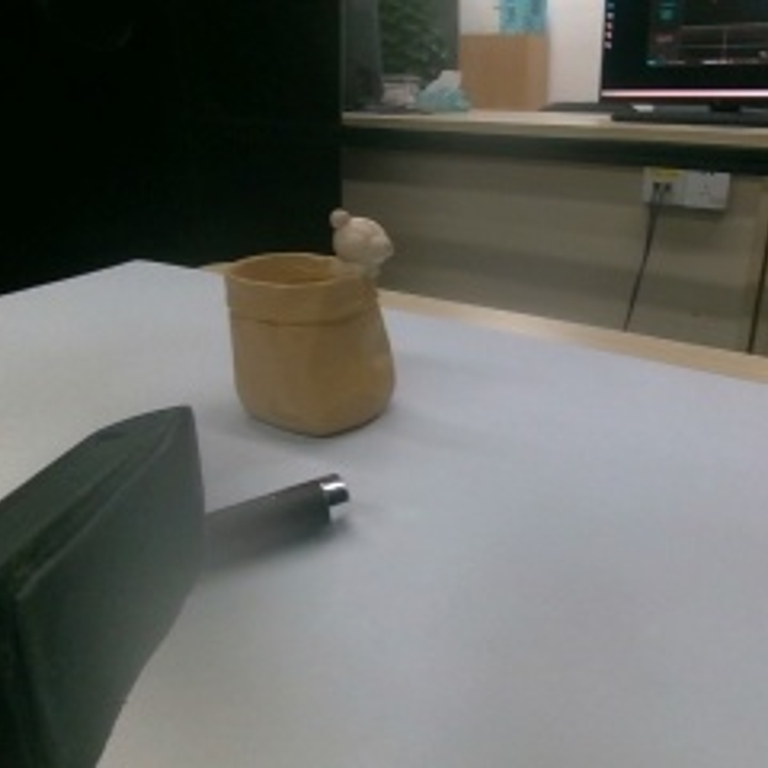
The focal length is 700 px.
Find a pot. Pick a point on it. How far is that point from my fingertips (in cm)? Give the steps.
Where the fingertips would meet: pixel (527, 423), depth ≈ 11.2 cm
Pot: pixel (312, 340), depth ≈ 33.0 cm
Forward = object depth - fingertip depth = 33.0 - 11.2 = 21.8 cm
Right of the fingertips ≈ -8.5 cm
Down from the fingertips ≈ -2.6 cm
Total distance = √(forward² + right² + down²) = √(21.8² + (-8.5)² + (-2.6)²) = 23.5 cm
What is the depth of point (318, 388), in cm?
33.7
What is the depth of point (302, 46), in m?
1.30
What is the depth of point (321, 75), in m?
1.35
